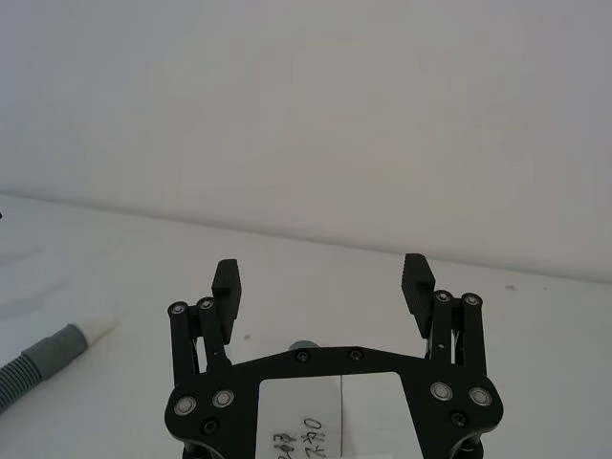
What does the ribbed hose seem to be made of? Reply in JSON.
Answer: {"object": "ribbed hose", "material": "plastic"}
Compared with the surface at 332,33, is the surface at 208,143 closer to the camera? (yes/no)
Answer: no
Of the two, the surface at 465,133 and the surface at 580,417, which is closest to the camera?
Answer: the surface at 580,417
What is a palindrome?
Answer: A palindrome is a word or phrase that reads the same forwards and backwards, such as "level".
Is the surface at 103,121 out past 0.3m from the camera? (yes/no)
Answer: yes
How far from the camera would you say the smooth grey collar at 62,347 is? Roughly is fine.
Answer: 0.30m
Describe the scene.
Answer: A black two-fingered gripper with open jaws reaches over a plain white surface, with a pale wall behind it. A grey ribbed hose with a smooth end and a whitish tip lies at the left. A white item with dark handwriting on it shows through the gripper's frame.
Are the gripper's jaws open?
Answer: Yes, they're apart.
